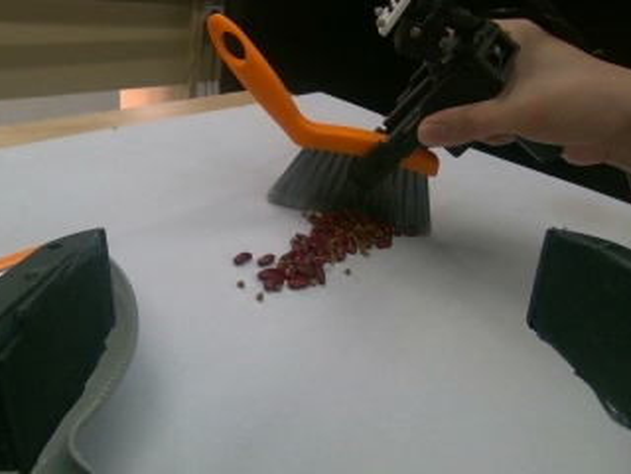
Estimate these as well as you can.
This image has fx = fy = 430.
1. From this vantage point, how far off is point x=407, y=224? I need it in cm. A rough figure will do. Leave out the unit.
38
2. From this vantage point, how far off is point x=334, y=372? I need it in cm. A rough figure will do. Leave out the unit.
23
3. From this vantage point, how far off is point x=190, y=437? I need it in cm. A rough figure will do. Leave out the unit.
18
